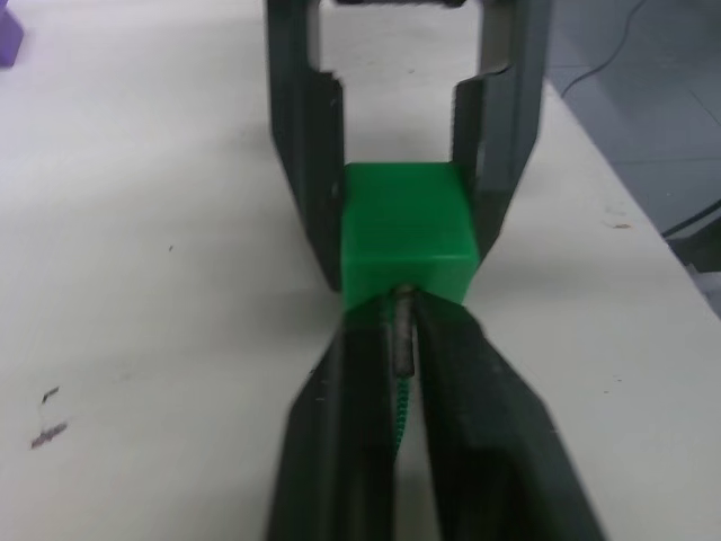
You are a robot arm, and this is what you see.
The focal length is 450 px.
Range to the spot at [384, 275]? Use meters.
I'd estimate 0.092 metres.

Work out how far the spot at [448, 194] is from the camera's viewpoint. Use meters.
Approximately 0.098 metres.

does the spot at [597, 228] exceed 0.054 metres in distance from the camera
yes

What is the range offset of the spot at [139, 318] behind the spot at [459, 230]? Use meters.
The spot at [139, 318] sits 0.023 metres further back.

The spot at [149, 367] is how far from the camera? Use meters.
The camera is 0.108 metres from the spot at [149, 367].

Report the depth value at the spot at [566, 357]. Use meters.
The spot at [566, 357] sits about 0.108 metres away.

